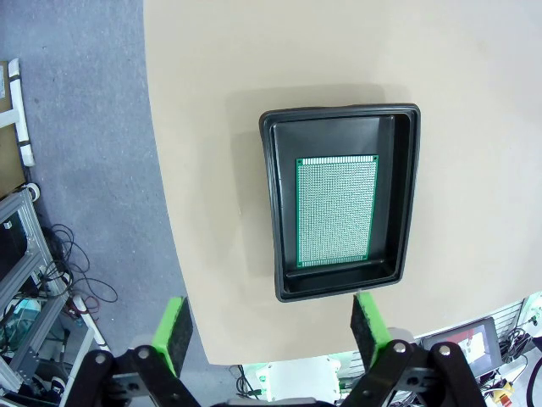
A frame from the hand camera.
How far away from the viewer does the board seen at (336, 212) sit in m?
The z-distance from the camera to the board seen at (336, 212) is 0.299m.
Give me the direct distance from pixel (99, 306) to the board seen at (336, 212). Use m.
As the crow flies, pixel (99, 306) to the board seen at (336, 212) is 1.593m.
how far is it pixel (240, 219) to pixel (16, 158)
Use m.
The Euclidean distance from pixel (240, 219) to pixel (16, 158) measures 1.282m.
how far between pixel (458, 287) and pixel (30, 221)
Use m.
Between pixel (458, 287) and pixel (30, 221), the distance is 1.441m.
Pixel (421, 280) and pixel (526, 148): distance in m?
A string stretched from pixel (421, 280) to pixel (526, 148) would measure 0.227m.
